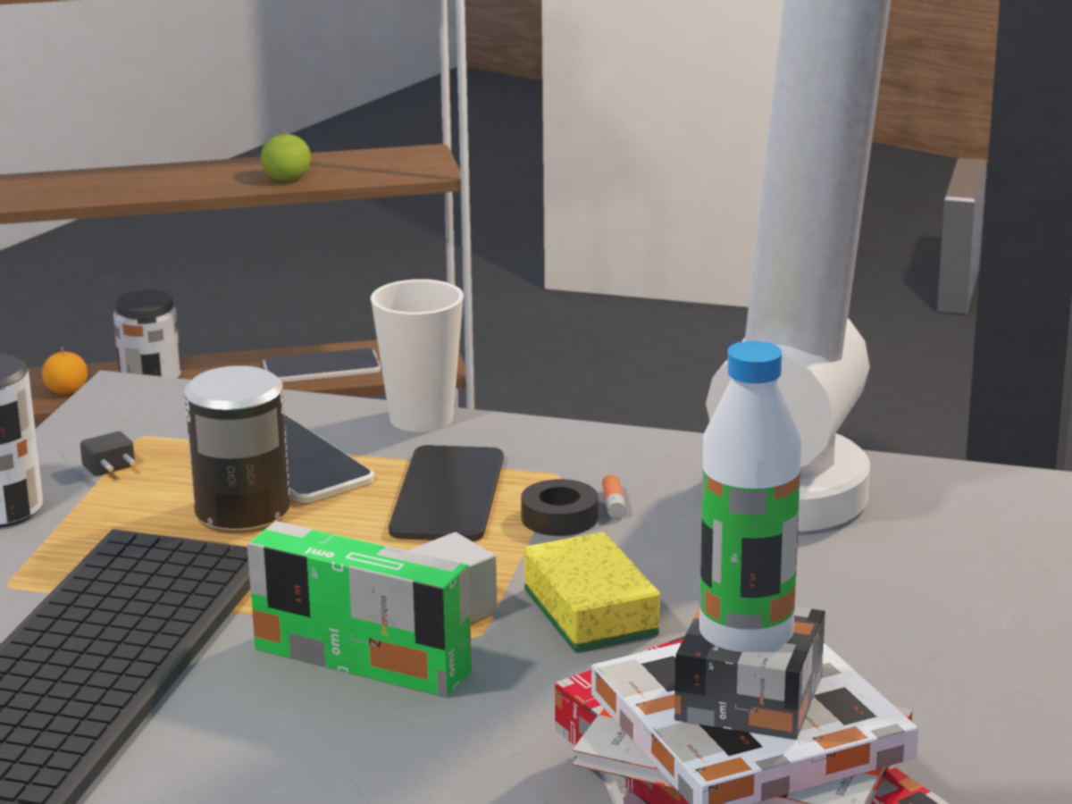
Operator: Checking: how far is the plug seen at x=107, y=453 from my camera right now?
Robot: about 184 cm
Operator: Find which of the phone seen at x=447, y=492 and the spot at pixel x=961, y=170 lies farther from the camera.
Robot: the spot at pixel x=961, y=170
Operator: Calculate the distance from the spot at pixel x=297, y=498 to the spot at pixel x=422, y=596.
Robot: about 31 cm
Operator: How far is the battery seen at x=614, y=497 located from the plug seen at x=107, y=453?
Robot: about 41 cm
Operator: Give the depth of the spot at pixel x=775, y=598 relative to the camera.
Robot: about 131 cm
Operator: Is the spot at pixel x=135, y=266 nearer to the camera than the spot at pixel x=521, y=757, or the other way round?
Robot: the spot at pixel x=521, y=757
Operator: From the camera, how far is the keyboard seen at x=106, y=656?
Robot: about 155 cm
